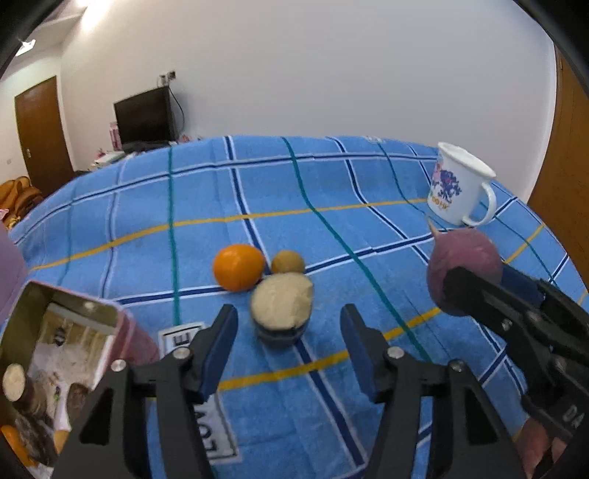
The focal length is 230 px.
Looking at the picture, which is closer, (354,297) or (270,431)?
(270,431)

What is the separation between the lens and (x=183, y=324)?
0.143 metres

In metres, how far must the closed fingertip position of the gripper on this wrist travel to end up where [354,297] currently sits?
0.064

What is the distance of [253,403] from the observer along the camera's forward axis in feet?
0.354

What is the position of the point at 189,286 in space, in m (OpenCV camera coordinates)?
(-0.081, 0.028, 0.170)

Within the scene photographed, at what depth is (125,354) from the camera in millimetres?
88

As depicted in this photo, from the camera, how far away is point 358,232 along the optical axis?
22.8 cm

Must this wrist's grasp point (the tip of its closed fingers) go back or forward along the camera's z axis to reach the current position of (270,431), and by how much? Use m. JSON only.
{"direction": "back", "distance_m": 0.035}

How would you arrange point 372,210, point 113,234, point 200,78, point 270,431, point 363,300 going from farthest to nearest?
point 200,78
point 372,210
point 113,234
point 363,300
point 270,431

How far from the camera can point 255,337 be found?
141mm

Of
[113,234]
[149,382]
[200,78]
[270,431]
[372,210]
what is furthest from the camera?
[200,78]

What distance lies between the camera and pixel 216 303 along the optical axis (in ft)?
0.524

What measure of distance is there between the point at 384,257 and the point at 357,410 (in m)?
0.140

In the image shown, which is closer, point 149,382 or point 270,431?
point 149,382

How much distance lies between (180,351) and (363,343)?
7.4 centimetres

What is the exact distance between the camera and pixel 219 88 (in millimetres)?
1108

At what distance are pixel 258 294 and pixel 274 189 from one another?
0.164 metres

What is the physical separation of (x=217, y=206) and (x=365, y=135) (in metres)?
1.114

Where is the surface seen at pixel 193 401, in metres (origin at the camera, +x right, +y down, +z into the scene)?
(-0.034, 0.053, 0.062)

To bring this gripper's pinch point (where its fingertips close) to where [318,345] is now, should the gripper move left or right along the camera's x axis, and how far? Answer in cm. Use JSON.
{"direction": "right", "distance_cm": 2.0}

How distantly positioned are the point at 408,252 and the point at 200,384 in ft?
0.702

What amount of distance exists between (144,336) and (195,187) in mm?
179

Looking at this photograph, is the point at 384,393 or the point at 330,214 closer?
the point at 384,393

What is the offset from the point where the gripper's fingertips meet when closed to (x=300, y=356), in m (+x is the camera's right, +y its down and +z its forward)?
(0.008, 0.031, 0.002)

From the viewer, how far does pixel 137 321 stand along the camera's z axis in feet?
0.461

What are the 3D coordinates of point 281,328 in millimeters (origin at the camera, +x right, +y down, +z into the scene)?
(-4, 40, 114)

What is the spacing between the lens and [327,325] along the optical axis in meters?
0.149
